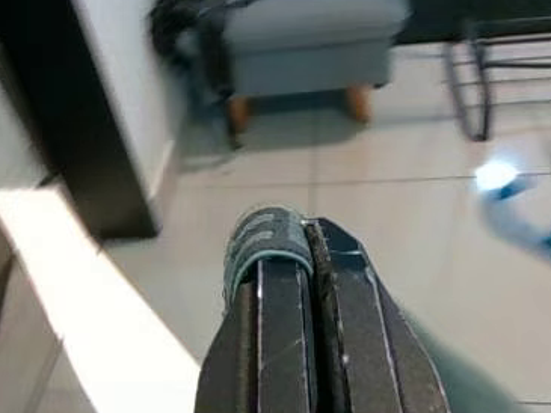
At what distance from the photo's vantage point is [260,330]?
0.253 ft

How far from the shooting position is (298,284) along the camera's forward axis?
0.270 feet

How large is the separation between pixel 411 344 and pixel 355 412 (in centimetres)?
1.2

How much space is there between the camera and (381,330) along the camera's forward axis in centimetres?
7.4

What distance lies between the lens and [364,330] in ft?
0.24

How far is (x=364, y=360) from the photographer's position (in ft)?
0.23

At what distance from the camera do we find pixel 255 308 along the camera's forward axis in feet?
0.27

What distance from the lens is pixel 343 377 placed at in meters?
0.07

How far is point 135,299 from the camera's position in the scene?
121.5 centimetres

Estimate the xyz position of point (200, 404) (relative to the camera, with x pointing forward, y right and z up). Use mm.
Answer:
(74, -9, -23)

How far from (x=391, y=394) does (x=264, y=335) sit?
0.02 metres

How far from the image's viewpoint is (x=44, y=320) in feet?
3.93

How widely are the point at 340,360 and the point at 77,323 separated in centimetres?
119.7

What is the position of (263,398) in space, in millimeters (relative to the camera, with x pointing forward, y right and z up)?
(69, -1, -21)

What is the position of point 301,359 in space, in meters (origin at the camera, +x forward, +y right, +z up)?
(0.072, 0.003, -0.017)
